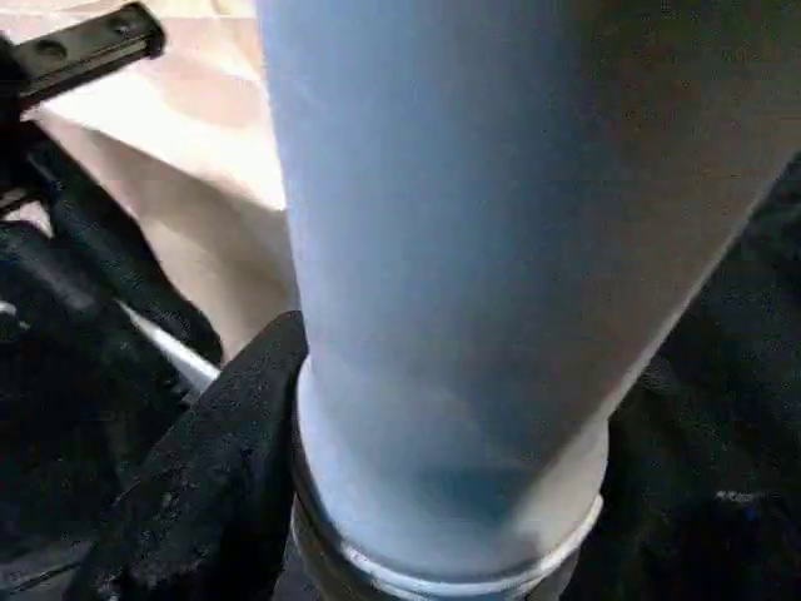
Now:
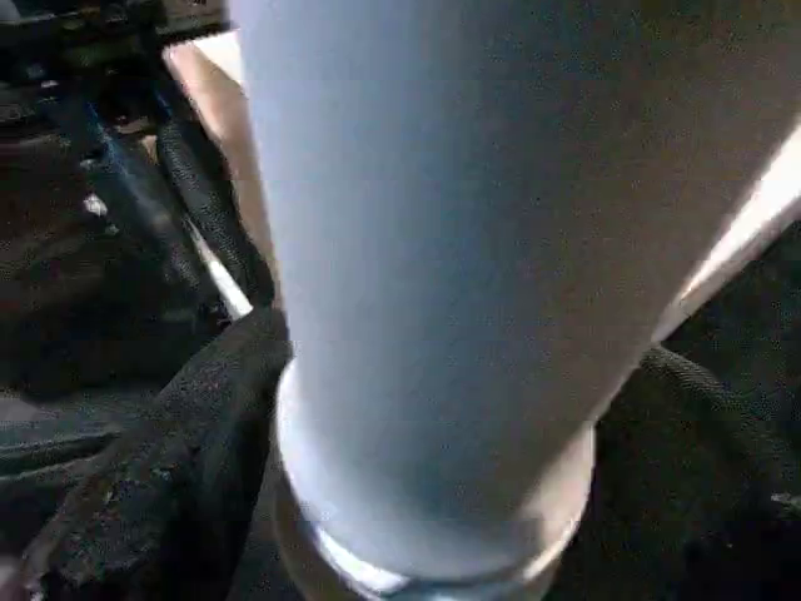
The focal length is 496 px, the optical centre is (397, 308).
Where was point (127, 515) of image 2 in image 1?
on the gripper
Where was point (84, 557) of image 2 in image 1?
on the gripper
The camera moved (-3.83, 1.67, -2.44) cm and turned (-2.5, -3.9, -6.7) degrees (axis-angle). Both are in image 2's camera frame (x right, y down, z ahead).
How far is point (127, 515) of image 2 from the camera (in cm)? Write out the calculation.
Same point in image 1: it moves with the camera, so can't triangulate
Depth ~ 6.0 cm
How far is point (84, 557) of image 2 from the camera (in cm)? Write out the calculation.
Same point in image 1: it moves with the camera, so can't triangulate
Depth ~ 5.7 cm
